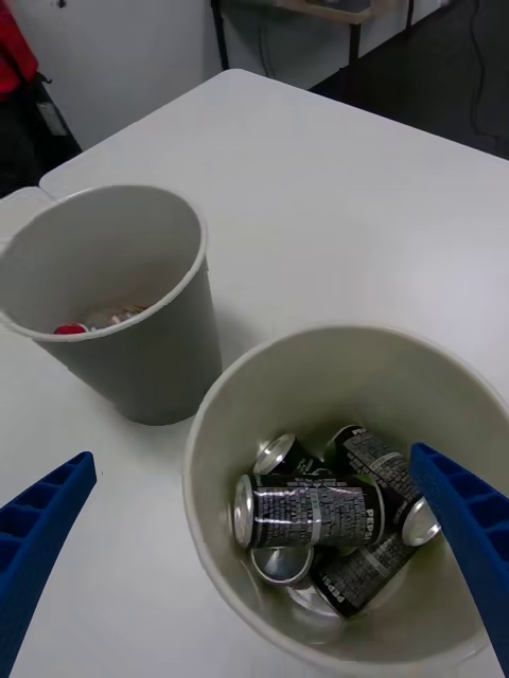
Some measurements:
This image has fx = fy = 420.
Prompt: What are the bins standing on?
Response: A white tabletop

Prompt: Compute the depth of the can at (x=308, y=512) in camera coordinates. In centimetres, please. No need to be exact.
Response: about 30 cm

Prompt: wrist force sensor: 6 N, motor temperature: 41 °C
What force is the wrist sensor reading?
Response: 6 N

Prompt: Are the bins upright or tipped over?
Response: Both bins are upright.

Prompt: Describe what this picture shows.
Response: Two round, pale bins stand on a white surface between blue gripper fingers, the nearer one holding several black Pepsi cans and the other holding some small items that are hard to make out.

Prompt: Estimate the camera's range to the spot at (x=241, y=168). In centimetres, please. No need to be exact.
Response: about 81 cm

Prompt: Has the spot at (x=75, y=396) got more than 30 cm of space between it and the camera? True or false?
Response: true

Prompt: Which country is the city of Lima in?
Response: Lima is in Peru.

